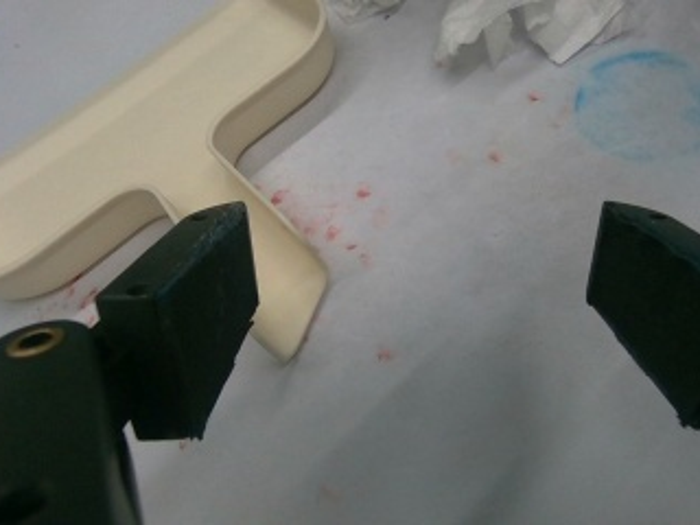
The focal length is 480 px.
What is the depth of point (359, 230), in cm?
15.3
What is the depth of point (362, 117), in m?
0.18
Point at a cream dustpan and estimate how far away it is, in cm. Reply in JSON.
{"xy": [130, 165], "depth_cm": 19.4}
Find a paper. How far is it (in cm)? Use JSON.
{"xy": [567, 25], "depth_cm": 17.8}
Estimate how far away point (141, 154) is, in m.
0.20
